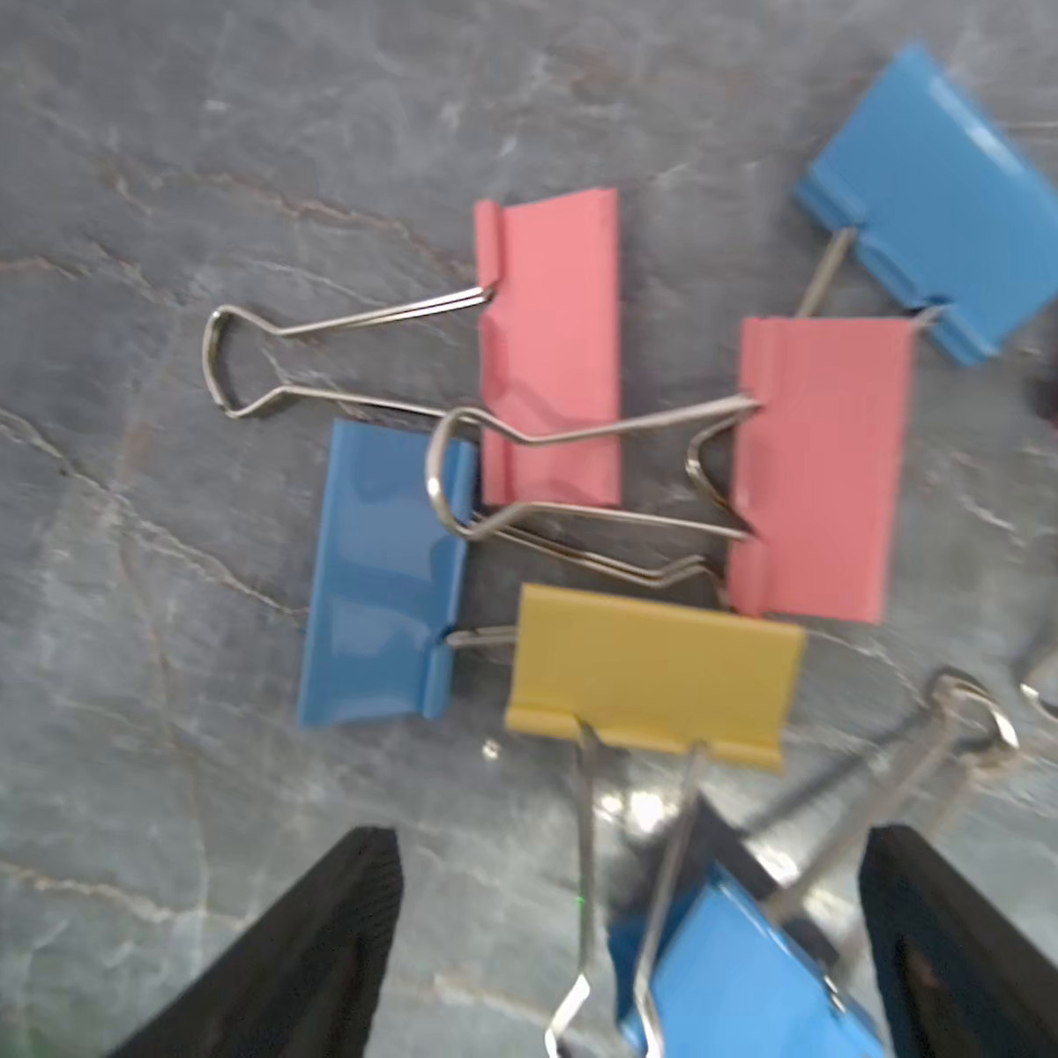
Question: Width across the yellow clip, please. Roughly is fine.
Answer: 26 mm

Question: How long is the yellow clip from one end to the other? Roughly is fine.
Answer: 51 mm

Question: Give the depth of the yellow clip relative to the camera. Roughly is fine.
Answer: 108 mm

